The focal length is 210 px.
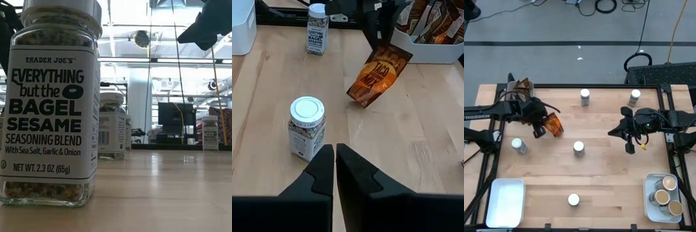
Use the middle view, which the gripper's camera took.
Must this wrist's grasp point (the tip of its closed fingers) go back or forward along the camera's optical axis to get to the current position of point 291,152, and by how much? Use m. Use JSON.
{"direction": "forward", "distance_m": 0.220}

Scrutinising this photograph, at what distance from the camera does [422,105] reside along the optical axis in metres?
0.458

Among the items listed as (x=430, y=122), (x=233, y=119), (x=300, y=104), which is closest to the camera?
(x=300, y=104)

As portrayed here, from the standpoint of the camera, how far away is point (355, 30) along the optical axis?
2.006 ft

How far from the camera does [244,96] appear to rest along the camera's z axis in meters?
0.391

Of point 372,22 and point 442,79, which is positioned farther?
point 442,79

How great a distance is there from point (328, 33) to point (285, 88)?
0.809ft

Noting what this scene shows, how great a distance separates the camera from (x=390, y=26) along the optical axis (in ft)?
1.258

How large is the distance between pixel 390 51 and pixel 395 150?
6.66 inches

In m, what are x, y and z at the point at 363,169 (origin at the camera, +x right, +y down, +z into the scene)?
(0.005, 0.019, 0.077)

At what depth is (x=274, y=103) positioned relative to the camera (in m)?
0.395

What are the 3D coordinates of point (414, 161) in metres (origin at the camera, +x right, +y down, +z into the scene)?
(0.108, 0.076, 0.369)

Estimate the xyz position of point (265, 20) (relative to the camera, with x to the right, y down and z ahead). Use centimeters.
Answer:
(-23.3, -26.9, 55.7)

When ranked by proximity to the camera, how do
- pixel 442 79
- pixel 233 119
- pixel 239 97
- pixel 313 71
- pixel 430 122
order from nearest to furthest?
pixel 233 119 < pixel 239 97 < pixel 430 122 < pixel 313 71 < pixel 442 79

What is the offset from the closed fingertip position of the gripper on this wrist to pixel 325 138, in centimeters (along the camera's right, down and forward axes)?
(-3.3, 2.1, 25.6)

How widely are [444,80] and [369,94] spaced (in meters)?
0.234

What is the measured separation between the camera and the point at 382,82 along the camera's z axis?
0.368m

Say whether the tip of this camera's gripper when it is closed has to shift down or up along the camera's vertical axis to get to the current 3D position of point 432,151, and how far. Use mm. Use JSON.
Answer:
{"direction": "down", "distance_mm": 43}

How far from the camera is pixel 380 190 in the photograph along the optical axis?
63 millimetres

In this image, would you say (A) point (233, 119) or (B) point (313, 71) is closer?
(A) point (233, 119)

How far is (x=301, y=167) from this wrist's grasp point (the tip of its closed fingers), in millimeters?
233

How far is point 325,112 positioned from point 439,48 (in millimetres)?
311

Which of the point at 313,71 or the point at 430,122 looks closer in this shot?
the point at 430,122

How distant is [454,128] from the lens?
1.417 feet

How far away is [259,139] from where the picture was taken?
1.114 feet

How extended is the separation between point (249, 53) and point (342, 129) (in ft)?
0.999

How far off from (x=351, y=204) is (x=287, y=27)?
0.598 meters
